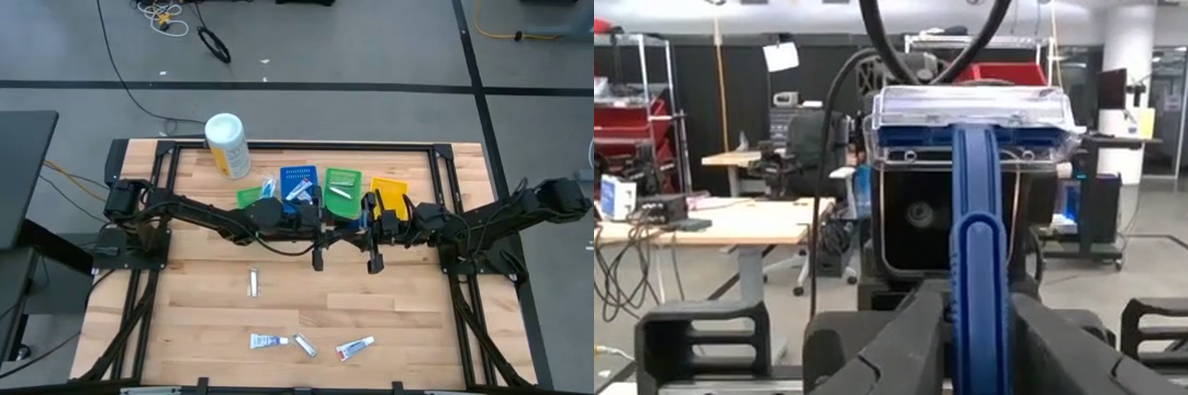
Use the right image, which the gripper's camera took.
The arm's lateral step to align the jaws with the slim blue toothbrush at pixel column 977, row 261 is 1mm left.
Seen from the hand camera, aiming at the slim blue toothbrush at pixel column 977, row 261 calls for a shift up.
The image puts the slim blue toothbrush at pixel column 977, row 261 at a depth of 98mm.
